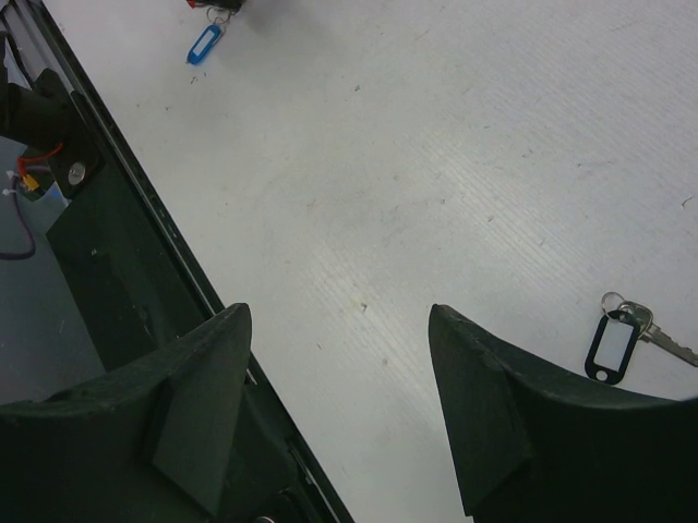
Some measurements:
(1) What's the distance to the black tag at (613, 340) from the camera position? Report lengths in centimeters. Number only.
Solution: 26.7
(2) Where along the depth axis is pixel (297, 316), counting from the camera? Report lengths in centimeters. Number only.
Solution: 36.4
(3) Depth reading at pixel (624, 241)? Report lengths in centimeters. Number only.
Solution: 27.4
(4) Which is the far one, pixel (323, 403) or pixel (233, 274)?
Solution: pixel (233, 274)
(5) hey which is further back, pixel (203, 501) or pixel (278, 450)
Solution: pixel (278, 450)
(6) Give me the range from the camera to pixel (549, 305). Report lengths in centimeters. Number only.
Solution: 28.6
